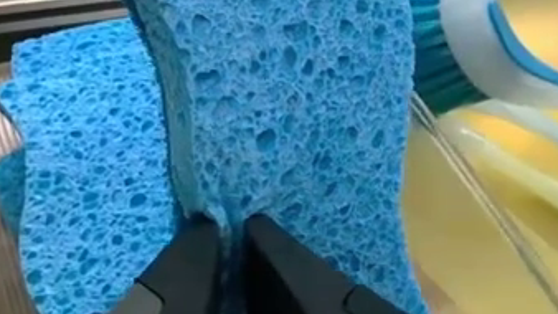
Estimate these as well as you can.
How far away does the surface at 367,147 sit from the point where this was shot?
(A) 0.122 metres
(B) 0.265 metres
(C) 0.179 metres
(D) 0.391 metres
A
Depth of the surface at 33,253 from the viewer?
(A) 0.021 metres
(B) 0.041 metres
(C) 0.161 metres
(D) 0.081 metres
C
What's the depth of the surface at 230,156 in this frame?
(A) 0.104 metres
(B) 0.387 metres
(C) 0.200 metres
A
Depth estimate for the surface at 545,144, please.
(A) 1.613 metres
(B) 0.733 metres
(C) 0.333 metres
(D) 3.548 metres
C
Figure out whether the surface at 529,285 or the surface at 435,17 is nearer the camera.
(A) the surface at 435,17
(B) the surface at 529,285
A
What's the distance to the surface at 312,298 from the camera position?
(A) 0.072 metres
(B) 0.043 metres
A
